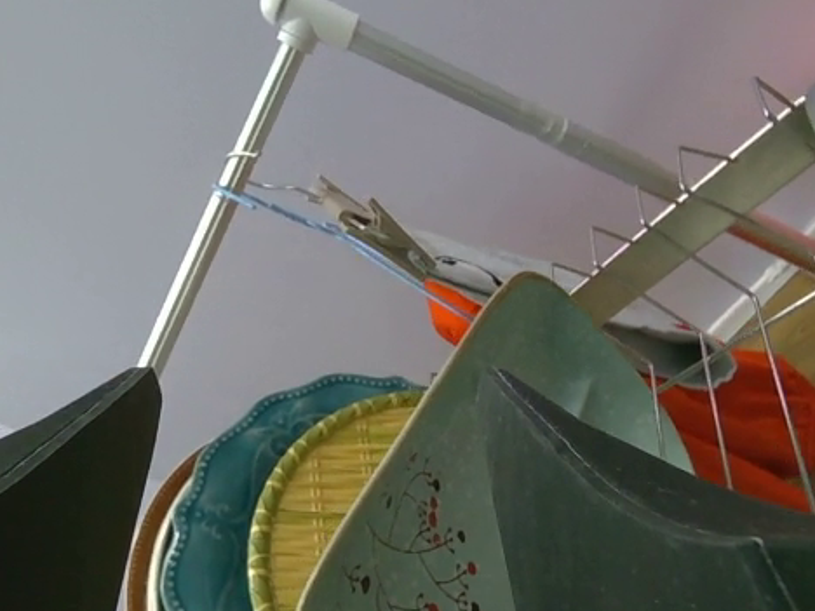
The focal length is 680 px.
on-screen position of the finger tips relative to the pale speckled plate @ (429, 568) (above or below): Above.
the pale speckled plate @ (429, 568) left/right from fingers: Right: 3.3cm.
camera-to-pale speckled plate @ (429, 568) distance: 22.1cm.
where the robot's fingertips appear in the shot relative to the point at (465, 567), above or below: Above.
